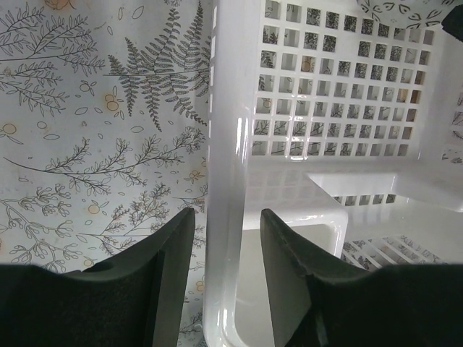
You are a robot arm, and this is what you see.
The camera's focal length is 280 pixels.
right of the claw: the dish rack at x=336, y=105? yes
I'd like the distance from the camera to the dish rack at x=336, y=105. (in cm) about 28.1 centimetres
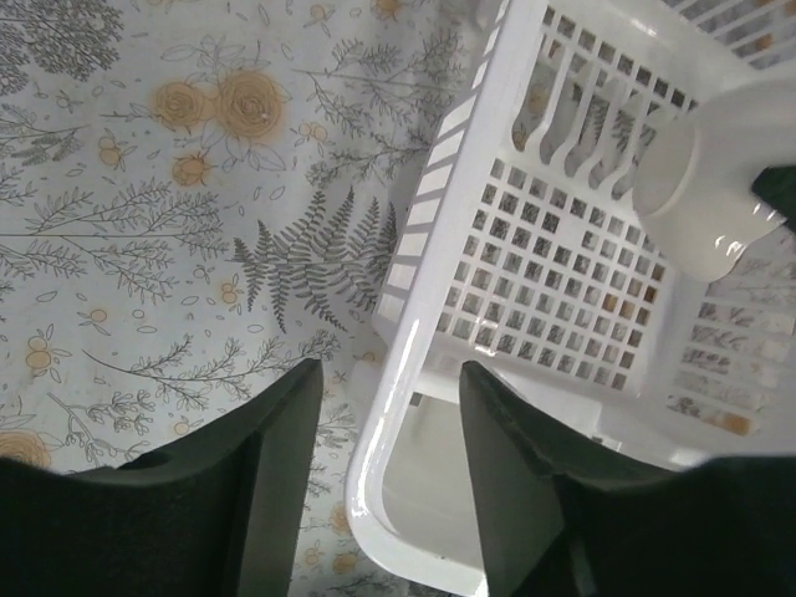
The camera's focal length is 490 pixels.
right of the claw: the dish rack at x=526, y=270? yes
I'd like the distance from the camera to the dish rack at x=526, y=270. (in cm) about 38.2 centimetres
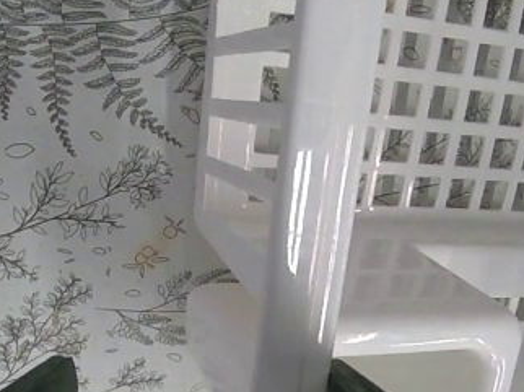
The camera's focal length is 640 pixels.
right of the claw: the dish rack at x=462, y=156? yes
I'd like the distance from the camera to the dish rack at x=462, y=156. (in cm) about 29.4 centimetres
